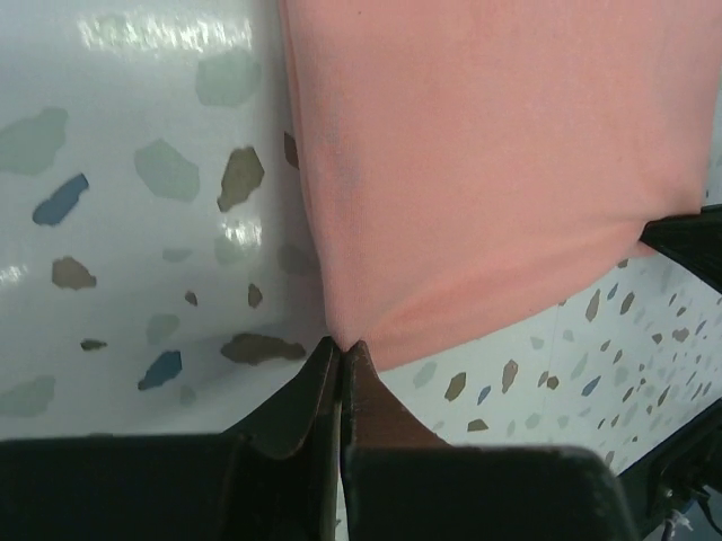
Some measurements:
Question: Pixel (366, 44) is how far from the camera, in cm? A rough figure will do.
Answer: 13

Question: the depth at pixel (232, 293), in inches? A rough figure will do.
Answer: 6

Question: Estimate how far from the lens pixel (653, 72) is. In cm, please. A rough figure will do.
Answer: 22

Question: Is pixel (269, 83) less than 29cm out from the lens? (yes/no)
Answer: Yes.

